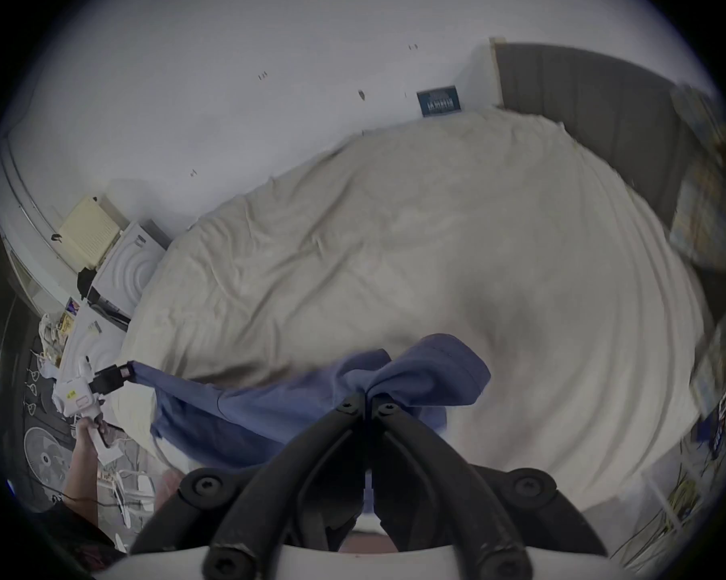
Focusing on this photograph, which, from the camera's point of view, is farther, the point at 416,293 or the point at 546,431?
the point at 416,293

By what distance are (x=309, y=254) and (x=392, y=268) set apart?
17.8 centimetres

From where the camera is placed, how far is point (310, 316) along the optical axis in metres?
0.353

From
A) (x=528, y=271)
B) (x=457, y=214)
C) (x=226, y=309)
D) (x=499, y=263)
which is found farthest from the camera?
(x=226, y=309)

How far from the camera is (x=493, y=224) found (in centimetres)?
31.4

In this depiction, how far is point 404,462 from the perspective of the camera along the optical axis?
6.1 centimetres

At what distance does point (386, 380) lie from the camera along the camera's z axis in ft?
0.372

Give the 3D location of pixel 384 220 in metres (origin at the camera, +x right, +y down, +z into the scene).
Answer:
(0.040, -0.129, 0.407)

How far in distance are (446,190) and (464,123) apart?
45.1cm

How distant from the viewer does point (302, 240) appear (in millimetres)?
464

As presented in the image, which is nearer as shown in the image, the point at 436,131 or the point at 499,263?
the point at 499,263

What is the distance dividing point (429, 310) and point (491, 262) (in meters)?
0.114

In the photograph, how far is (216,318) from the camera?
0.445 metres

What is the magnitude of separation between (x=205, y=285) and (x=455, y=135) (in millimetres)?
837

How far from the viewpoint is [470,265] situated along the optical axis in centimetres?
29.8

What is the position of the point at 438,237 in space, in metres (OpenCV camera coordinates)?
(0.119, -0.085, 0.344)

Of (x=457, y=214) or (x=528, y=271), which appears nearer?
(x=528, y=271)

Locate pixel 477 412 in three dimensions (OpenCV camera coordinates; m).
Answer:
(0.119, 0.129, 0.197)

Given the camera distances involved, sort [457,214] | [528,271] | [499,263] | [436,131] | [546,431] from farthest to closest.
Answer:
[436,131]
[457,214]
[499,263]
[528,271]
[546,431]

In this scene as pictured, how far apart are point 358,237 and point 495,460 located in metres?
0.388

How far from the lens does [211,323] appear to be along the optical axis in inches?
17.42

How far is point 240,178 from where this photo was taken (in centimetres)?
102.7

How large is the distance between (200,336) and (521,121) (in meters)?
1.067
